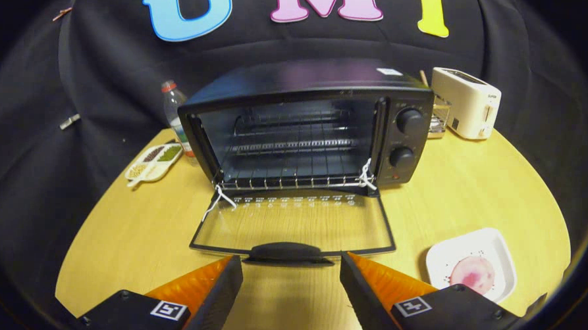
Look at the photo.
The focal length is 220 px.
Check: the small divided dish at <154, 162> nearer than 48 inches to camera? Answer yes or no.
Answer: Yes.
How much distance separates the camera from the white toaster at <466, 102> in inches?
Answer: About 14.5 inches.
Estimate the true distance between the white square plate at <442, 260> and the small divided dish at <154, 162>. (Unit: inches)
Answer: About 26.4 inches.
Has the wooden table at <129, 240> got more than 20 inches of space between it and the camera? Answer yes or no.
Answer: No.
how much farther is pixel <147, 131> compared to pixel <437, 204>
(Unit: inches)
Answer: About 16.5 inches.
